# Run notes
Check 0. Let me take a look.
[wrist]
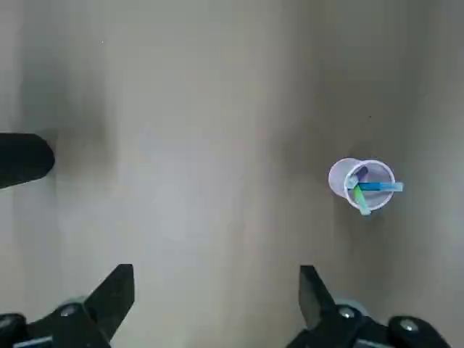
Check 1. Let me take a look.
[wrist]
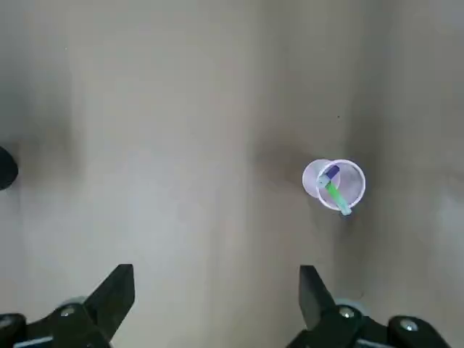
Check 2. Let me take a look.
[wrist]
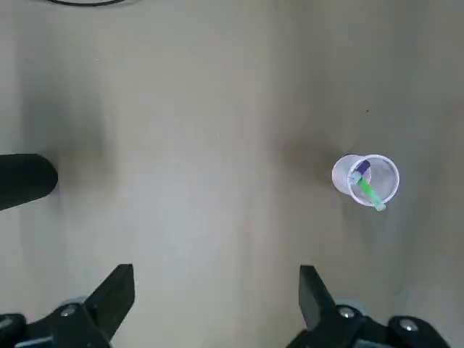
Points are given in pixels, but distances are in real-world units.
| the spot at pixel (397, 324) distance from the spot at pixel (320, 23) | 588mm |
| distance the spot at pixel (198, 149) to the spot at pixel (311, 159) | 232mm |
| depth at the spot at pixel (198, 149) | 581mm |
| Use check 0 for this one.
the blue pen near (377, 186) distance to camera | 505mm |
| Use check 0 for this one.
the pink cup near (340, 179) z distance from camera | 527mm |
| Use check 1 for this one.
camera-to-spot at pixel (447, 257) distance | 629mm |
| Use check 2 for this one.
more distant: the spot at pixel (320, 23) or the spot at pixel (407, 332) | the spot at pixel (320, 23) |
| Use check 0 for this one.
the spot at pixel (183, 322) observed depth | 644mm |
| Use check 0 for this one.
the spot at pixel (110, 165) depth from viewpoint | 587mm |
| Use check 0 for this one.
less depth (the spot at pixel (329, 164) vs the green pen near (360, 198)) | the green pen near (360, 198) |
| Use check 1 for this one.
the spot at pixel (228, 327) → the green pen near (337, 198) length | 377mm |
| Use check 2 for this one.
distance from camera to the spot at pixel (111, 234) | 607mm |
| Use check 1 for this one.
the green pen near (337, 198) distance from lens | 498mm |
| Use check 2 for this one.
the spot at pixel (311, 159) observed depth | 580mm |
